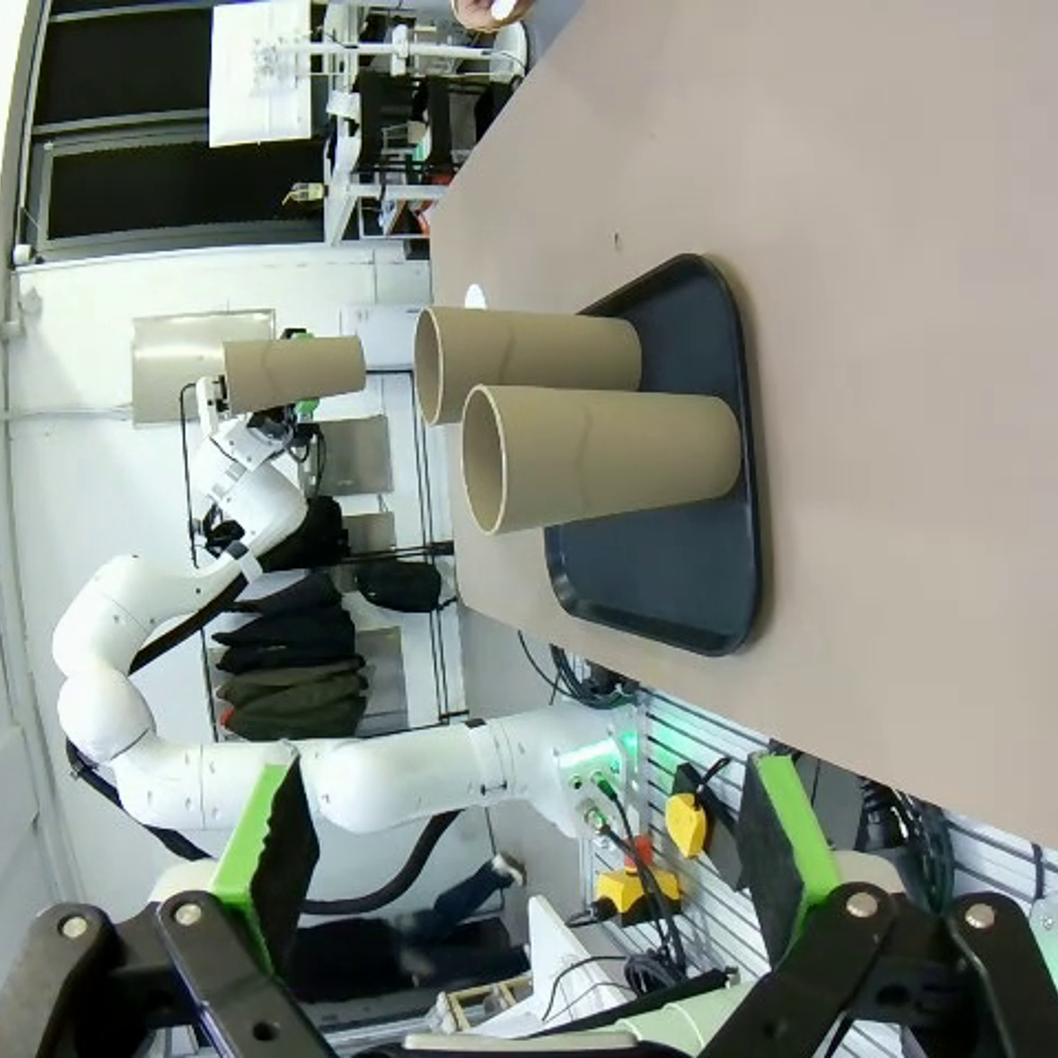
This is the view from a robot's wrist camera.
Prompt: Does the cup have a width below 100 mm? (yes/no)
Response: Yes.

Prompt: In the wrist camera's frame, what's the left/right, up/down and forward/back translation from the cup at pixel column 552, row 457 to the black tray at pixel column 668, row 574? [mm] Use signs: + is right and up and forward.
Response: (+96, -67, +157)

